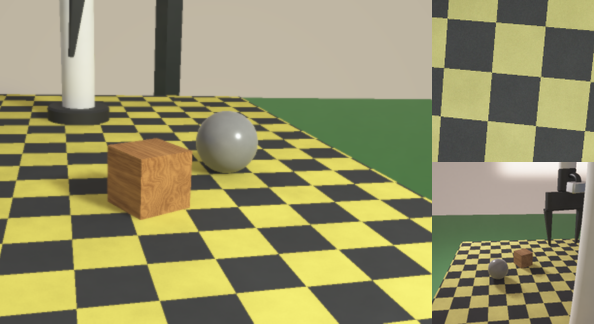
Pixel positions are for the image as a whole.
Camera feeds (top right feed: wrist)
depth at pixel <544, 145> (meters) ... 0.274
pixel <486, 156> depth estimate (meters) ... 0.281
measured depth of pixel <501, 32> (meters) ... 0.285
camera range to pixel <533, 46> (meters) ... 0.280
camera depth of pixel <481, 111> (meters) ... 0.284
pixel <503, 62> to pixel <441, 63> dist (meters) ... 0.063
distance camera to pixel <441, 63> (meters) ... 0.292
